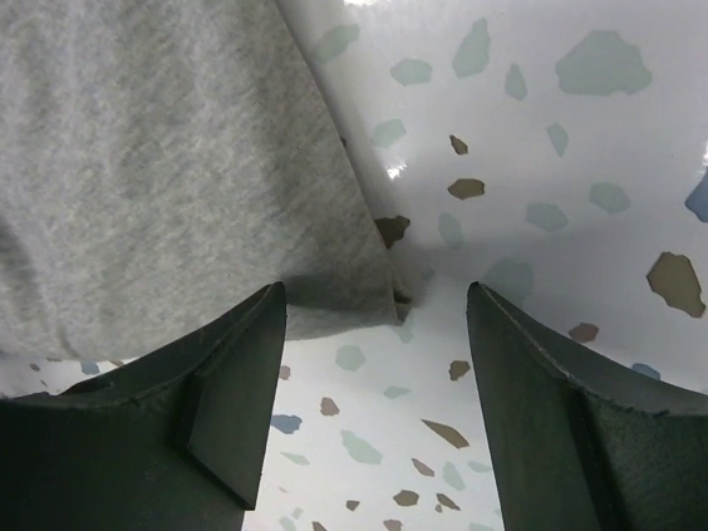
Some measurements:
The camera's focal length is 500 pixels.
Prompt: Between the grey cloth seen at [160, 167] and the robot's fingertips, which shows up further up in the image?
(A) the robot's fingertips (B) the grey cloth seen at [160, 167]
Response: (B) the grey cloth seen at [160, 167]

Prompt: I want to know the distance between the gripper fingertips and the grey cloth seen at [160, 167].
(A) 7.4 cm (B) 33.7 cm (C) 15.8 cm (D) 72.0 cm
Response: (A) 7.4 cm

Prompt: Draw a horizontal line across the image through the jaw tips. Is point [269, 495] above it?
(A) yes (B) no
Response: (B) no

